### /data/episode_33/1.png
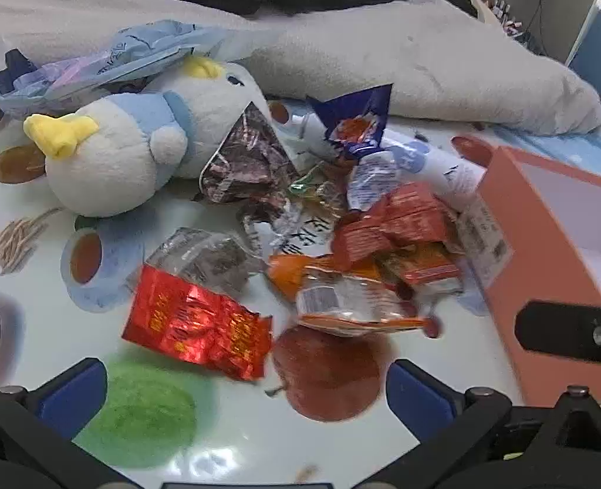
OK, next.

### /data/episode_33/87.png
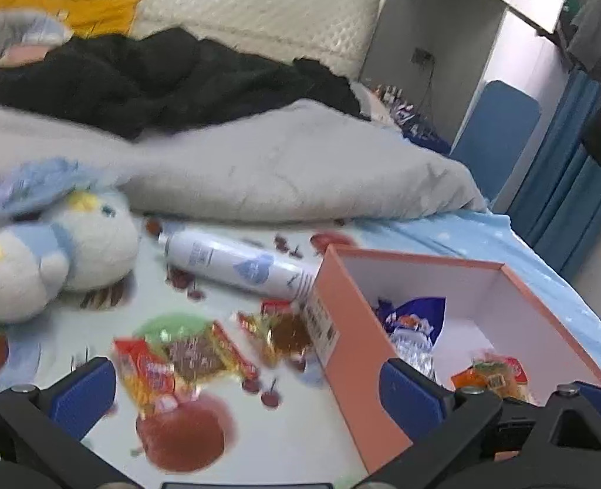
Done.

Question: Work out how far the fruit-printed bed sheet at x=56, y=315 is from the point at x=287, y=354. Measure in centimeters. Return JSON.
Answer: {"answer_cm": 27.4}

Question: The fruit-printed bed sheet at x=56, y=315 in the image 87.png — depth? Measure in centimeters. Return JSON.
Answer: {"answer_cm": 43.5}

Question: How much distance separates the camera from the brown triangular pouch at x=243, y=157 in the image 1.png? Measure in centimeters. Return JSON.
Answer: {"answer_cm": 36.2}

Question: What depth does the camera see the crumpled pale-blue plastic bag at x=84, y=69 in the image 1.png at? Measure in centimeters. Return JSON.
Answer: {"answer_cm": 32.8}

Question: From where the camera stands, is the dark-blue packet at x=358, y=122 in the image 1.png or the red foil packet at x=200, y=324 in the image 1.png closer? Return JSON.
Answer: {"answer": "red foil packet"}

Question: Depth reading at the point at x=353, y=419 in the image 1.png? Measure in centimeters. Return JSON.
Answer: {"answer_cm": 28.6}

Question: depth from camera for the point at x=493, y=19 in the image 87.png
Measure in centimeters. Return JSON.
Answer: {"answer_cm": 179.6}

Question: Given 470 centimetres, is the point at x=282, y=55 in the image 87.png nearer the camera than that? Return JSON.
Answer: {"answer": true}

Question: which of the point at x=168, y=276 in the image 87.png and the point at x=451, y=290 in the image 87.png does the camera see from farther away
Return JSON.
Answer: {"answer": "point at x=451, y=290 in the image 87.png"}

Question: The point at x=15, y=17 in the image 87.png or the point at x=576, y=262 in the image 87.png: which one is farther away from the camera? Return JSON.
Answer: {"answer": "point at x=576, y=262 in the image 87.png"}

